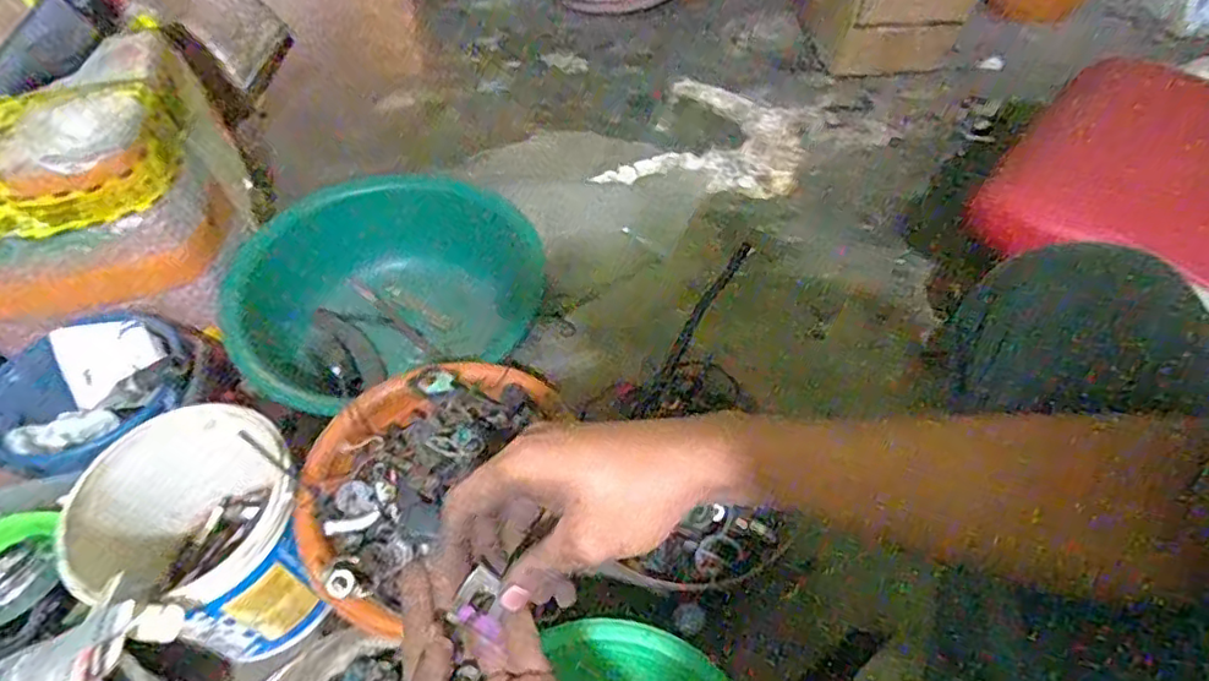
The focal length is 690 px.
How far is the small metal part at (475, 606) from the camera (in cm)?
35.4
